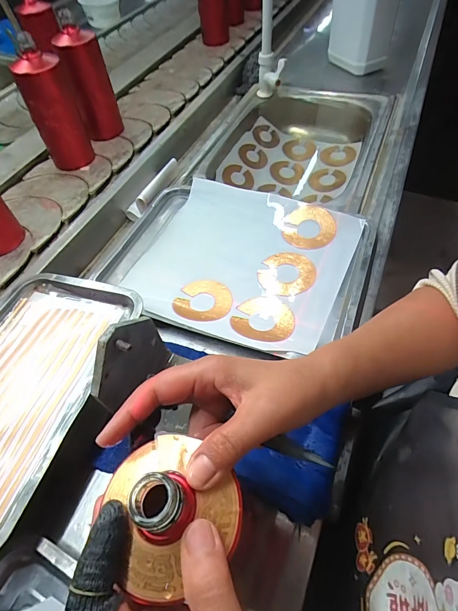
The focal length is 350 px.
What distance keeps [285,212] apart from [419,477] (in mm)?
425

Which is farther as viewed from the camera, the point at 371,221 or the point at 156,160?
the point at 156,160

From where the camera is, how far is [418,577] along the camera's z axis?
0.805ft

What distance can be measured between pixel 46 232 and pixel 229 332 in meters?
0.374

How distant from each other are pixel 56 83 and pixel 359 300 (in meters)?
0.634

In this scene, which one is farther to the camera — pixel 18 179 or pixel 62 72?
pixel 18 179

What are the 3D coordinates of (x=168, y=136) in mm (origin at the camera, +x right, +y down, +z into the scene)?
(-126, -352, 727)

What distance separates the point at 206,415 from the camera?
25.0 centimetres

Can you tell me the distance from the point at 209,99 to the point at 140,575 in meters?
0.880

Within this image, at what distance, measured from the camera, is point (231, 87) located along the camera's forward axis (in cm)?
88.9

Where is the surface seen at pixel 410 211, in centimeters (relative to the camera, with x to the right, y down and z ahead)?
(59.1, -30.8, 114.1)

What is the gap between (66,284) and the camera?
0.481 meters

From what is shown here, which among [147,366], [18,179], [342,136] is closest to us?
[147,366]

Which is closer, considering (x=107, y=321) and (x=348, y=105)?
(x=107, y=321)

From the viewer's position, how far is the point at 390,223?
55.1 cm

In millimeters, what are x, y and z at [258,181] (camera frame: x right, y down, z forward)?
(62, -266, 751)

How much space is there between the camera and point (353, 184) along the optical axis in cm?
62.3

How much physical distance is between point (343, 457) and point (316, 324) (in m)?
0.167

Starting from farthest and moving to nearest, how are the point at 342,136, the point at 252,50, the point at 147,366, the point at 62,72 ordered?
the point at 252,50 > the point at 342,136 > the point at 62,72 > the point at 147,366

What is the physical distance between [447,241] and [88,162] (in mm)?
1182

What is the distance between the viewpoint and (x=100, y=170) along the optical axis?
2.270ft

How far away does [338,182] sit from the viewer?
708 mm

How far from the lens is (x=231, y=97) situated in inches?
36.28
